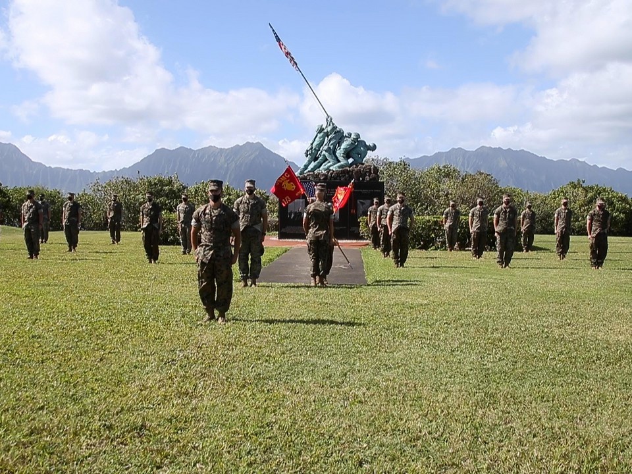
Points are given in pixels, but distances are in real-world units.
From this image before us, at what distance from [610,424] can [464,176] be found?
60595 millimetres

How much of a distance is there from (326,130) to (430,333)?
24417 mm

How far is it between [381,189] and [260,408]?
74.6 ft

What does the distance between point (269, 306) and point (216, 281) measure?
1.48 meters

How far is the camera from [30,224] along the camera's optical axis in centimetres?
1633

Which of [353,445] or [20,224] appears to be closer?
[353,445]

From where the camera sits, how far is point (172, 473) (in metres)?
3.61

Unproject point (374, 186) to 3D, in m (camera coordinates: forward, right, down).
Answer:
(27.00, 2.45, -2.12)

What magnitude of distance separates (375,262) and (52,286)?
27.8 ft

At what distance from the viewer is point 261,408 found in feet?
15.3

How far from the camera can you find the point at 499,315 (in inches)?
337

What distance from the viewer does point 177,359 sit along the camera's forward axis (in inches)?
236

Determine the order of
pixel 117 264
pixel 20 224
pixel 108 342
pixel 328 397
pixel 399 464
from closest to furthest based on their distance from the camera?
pixel 399 464 → pixel 328 397 → pixel 108 342 → pixel 117 264 → pixel 20 224

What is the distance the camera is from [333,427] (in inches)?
170

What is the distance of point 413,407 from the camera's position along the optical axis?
4738 millimetres

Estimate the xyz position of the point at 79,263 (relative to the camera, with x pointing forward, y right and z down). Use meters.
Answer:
(15.66, -5.78, 0.64)

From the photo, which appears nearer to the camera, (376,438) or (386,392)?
(376,438)

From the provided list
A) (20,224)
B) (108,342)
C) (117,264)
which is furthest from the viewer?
(20,224)

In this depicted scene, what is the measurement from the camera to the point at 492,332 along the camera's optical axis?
739 centimetres

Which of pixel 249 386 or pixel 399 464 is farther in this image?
pixel 249 386

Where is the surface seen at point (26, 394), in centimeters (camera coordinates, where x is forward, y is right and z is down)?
(483, -218, 118)

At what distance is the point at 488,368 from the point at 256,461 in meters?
2.79

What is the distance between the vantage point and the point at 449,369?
578 cm
